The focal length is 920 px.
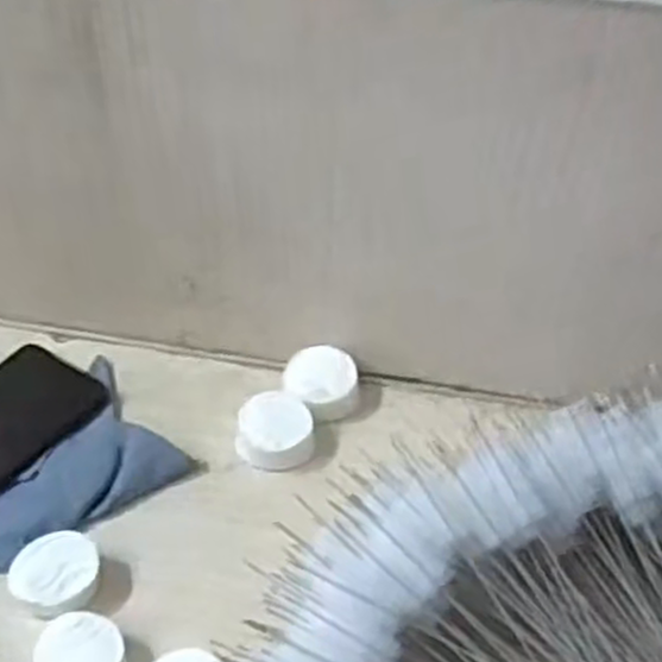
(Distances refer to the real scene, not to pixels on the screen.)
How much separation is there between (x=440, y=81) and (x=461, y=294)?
5.31 inches

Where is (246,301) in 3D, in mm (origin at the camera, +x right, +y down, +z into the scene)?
(-57, -17, 628)

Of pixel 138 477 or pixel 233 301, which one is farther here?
pixel 233 301

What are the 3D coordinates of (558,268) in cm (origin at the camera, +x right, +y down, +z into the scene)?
(13.2, -3.4, 55.8)

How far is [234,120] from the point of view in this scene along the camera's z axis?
1.759ft

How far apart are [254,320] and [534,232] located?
0.20 metres

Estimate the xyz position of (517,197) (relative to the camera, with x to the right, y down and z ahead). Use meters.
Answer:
(0.103, -0.071, 0.538)

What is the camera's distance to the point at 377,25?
1.618 ft

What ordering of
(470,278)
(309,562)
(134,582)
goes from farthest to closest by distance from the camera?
1. (470,278)
2. (134,582)
3. (309,562)

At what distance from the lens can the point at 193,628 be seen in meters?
0.50

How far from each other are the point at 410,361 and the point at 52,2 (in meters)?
0.30

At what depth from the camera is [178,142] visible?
548mm

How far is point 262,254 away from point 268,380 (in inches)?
3.71

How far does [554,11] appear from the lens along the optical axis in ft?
1.55

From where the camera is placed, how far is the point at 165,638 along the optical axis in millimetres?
494

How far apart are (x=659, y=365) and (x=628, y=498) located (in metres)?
0.11

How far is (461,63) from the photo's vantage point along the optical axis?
499mm

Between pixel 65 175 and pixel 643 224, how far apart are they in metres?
0.34

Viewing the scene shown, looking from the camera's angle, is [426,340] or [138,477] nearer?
[138,477]

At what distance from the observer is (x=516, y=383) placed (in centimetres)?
61.7

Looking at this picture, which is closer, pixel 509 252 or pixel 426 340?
pixel 509 252

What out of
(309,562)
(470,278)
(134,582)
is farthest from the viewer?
(470,278)

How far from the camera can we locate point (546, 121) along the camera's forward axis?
1.661ft
